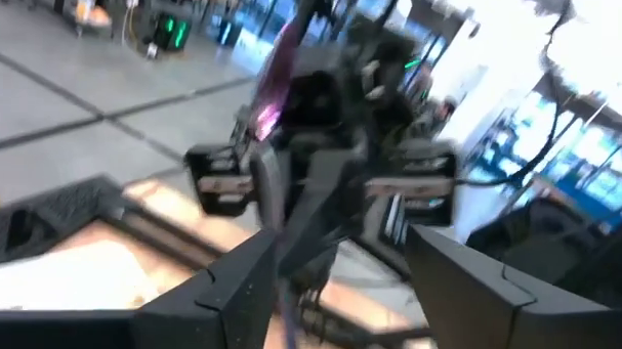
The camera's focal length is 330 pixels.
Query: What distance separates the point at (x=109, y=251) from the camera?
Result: 448 millimetres
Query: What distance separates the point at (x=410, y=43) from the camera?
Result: 248 millimetres
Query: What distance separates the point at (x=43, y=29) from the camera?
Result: 3290 millimetres
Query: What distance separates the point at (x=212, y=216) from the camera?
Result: 262 millimetres
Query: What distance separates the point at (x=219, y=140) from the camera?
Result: 3138 millimetres
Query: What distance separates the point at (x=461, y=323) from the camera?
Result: 75 millimetres
